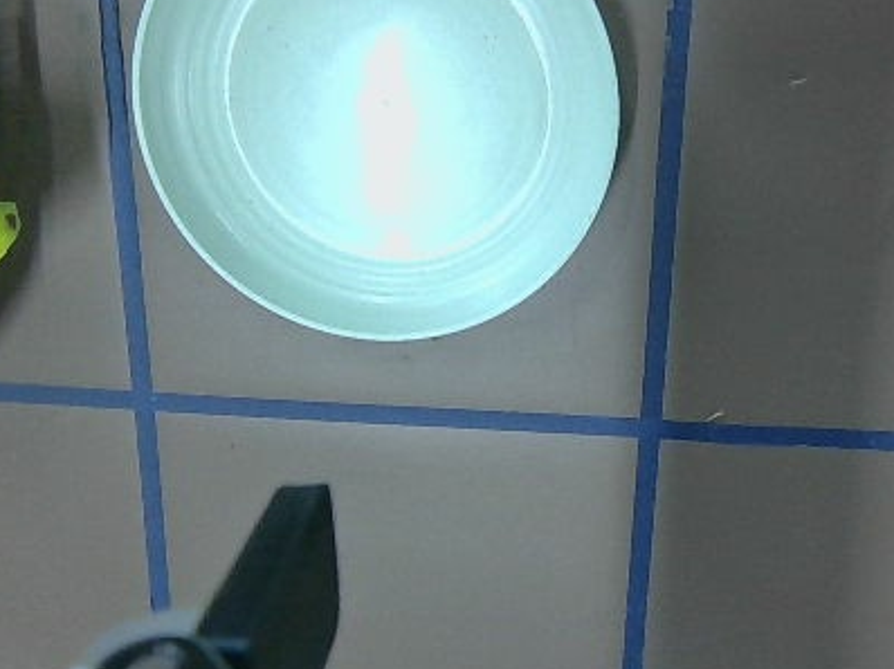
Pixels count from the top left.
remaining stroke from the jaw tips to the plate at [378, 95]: 11.5 inches
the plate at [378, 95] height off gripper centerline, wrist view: up: 1.7 inches
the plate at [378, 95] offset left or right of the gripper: left: 3.9 inches
